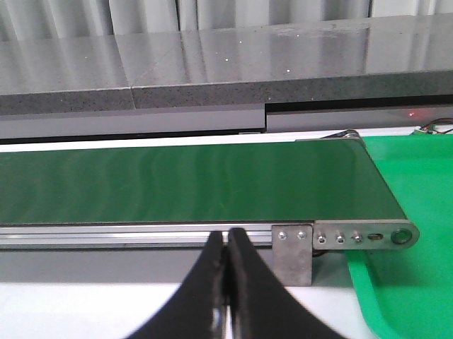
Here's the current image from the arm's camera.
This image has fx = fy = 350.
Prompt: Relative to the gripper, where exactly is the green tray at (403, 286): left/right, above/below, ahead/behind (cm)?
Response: 15.1 cm to the right; 13.6 cm down; 14.9 cm forward

